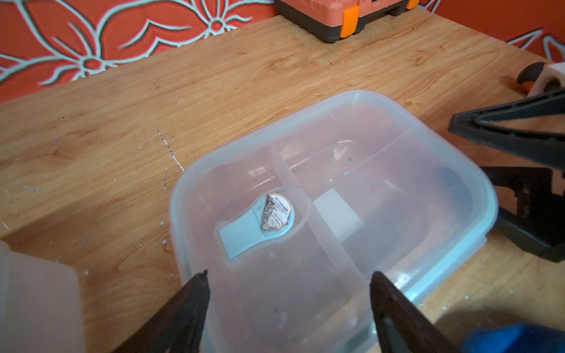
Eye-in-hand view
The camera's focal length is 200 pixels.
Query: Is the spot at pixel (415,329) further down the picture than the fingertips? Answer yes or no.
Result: Yes
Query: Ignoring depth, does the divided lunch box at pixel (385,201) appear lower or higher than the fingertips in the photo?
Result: Higher
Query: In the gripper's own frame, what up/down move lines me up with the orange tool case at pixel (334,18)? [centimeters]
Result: Up by 15 cm
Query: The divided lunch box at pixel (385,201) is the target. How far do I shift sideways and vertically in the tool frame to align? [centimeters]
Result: Right by 10 cm / down by 2 cm
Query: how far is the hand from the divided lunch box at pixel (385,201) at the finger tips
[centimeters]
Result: 14 cm
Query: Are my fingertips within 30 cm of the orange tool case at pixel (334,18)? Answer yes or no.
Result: No
